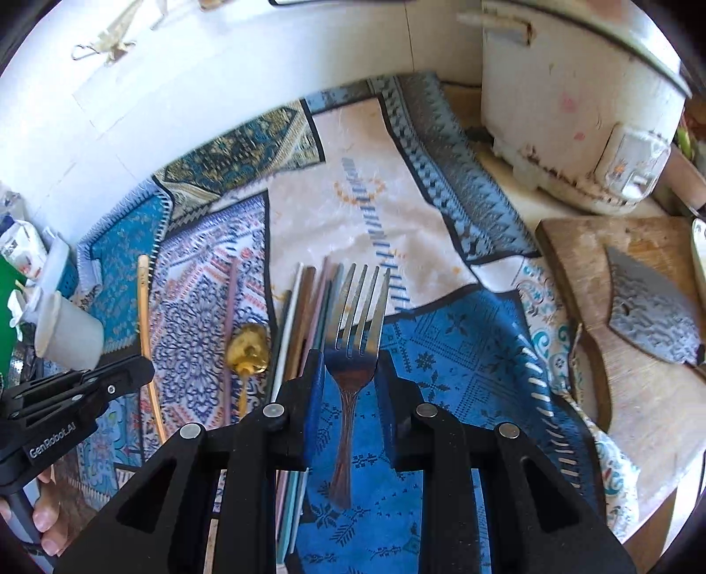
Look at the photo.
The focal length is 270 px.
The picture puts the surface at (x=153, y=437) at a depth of 188 millimeters.
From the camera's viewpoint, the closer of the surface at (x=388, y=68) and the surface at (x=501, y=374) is the surface at (x=501, y=374).
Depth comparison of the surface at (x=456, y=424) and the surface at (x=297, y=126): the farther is the surface at (x=297, y=126).
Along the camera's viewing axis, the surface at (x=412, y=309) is 202 millimeters out.
